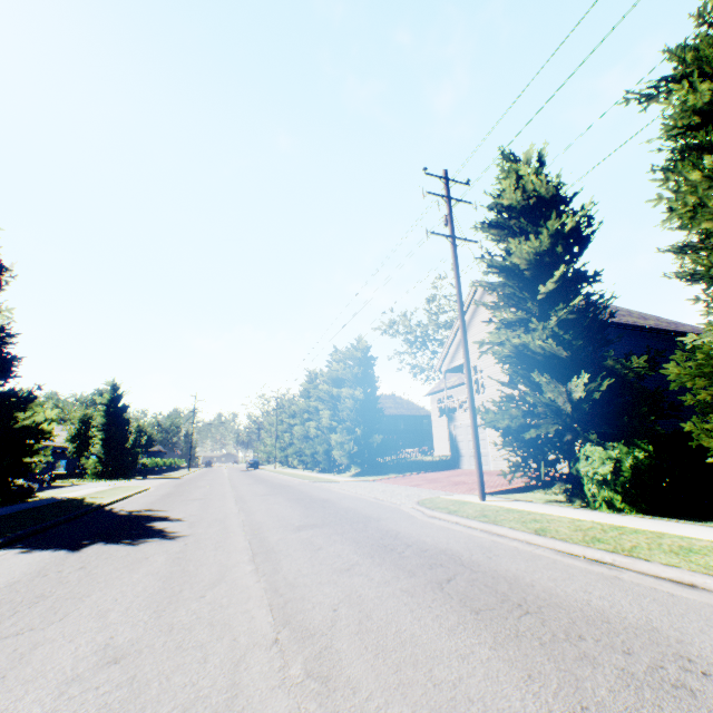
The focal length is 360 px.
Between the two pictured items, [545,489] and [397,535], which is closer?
[397,535]

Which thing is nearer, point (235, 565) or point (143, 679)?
point (143, 679)

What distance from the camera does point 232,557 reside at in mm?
5535

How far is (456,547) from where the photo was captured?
5.80 m

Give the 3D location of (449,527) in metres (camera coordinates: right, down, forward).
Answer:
(1.94, 3.57, 7.43)

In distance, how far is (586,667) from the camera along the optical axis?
247 cm

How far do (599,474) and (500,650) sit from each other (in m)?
7.06

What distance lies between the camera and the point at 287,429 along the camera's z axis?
52438mm

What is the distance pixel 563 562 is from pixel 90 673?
17.5ft

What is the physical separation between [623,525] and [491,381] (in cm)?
1459

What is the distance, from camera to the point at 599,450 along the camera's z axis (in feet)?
28.6

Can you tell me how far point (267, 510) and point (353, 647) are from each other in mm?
8282

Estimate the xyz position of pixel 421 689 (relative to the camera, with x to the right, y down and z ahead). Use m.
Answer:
(0.42, 2.14, 2.30)

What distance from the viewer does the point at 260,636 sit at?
9.96ft

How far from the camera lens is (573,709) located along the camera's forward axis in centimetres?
208

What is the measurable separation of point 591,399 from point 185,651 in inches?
438

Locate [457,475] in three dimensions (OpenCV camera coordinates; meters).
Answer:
(5.59, 6.58, 19.77)

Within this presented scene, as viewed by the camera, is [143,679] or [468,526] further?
[468,526]

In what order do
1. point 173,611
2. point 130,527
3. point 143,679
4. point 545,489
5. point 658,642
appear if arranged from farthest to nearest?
point 545,489 > point 130,527 > point 173,611 > point 658,642 > point 143,679

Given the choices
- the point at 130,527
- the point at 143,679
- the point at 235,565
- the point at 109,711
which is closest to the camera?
the point at 109,711

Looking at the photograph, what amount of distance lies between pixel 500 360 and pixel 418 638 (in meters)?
10.6

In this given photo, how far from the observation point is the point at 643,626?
3.04 metres

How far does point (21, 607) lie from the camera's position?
150 inches
